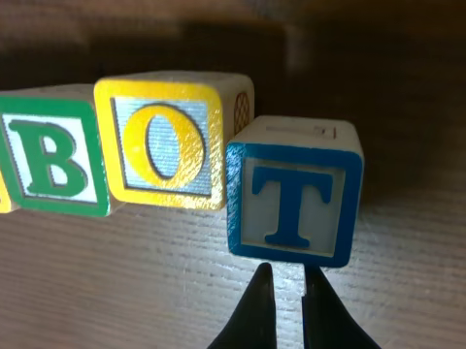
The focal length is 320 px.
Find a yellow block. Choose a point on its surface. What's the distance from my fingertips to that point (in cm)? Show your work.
Where the fingertips would meet: pixel (278, 288), depth ≈ 9.5 cm
Yellow block: pixel (161, 190), depth ≈ 7.5 cm
Ahead = object depth − fingertip depth = 7.5 − 9.5 = -2.0 cm
Right of the fingertips ≈ -2.8 cm
Down from the fingertips ≈ -3.1 cm
Straight-line distance = √(ahead² + right² + down²) = √((-2.0)² + (-2.8)² + (-3.1)²) = 4.6 cm
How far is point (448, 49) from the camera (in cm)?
8.2
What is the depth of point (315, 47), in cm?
8.7
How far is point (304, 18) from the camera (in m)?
0.09
